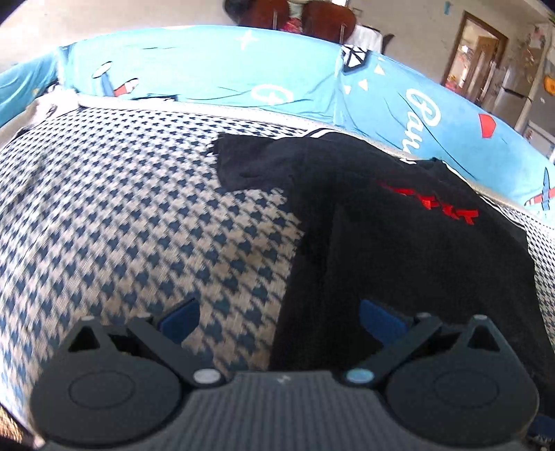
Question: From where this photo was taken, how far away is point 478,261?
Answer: 27.3 centimeters.

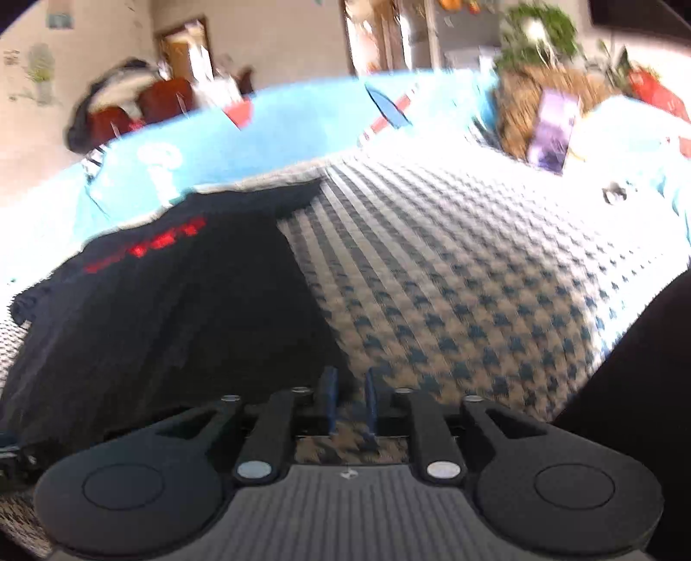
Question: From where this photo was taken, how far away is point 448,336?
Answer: 23.1 centimeters.

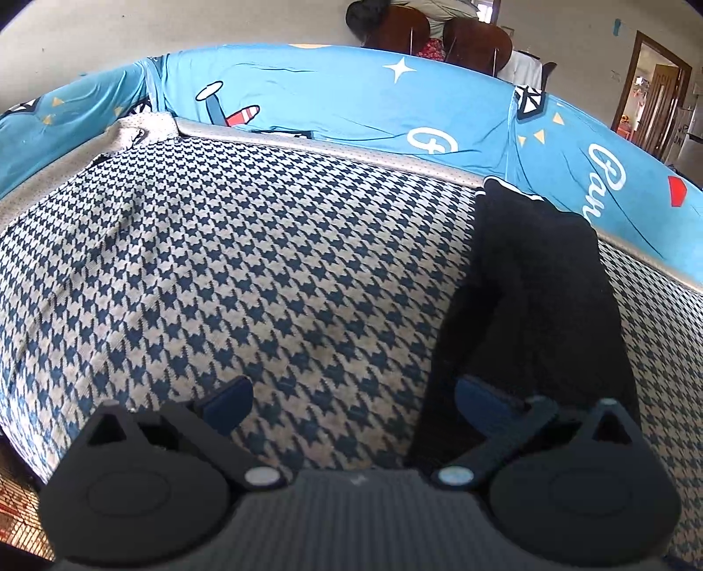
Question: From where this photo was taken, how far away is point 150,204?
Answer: 32.8 centimeters.

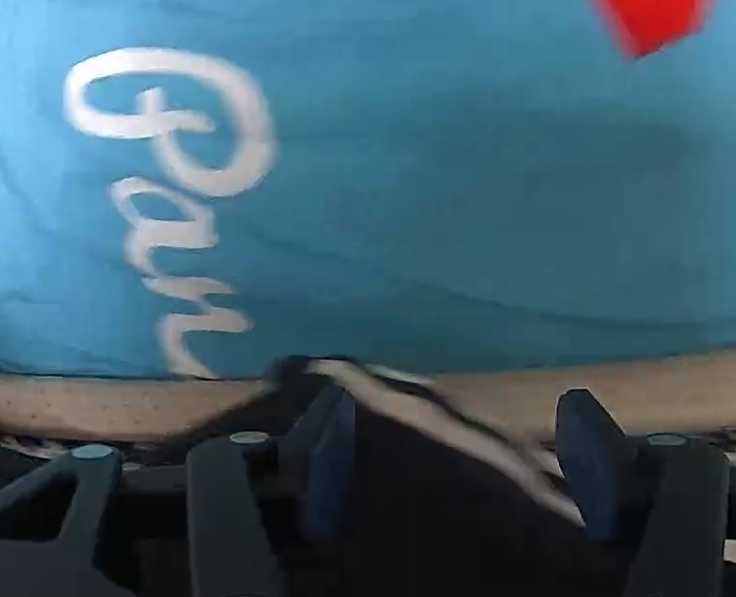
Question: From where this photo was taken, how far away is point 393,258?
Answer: 25.2 centimeters.

